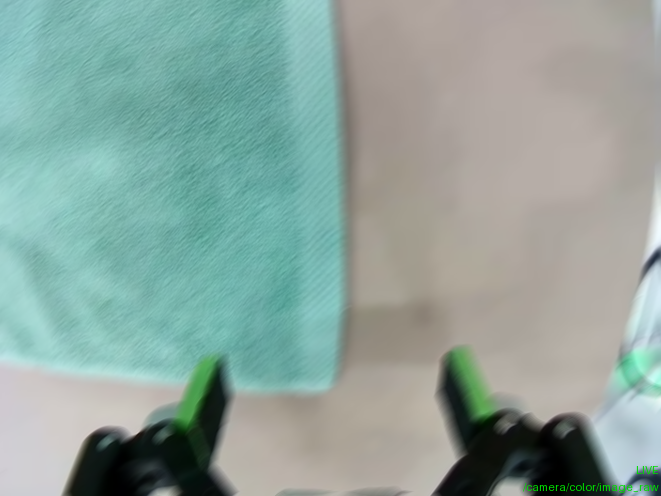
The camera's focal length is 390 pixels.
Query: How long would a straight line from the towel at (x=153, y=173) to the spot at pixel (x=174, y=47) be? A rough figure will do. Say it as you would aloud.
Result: fifty millimetres
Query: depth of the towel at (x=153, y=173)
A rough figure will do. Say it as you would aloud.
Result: one hundred thirty-nine millimetres
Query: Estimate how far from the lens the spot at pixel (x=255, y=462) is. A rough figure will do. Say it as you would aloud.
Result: one hundred eighty-eight millimetres
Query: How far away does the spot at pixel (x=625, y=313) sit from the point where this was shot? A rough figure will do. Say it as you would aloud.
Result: one hundred fifty-six millimetres
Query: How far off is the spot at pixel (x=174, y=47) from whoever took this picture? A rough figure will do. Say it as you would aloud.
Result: one hundred twenty-four millimetres
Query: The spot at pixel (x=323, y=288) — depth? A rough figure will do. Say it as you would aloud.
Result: one hundred fifty-three millimetres
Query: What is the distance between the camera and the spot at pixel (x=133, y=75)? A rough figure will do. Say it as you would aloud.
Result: one hundred twenty-seven millimetres
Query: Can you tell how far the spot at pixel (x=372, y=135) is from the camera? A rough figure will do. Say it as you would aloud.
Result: one hundred thirty-five millimetres
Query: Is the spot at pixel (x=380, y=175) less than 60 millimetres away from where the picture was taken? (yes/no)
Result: no
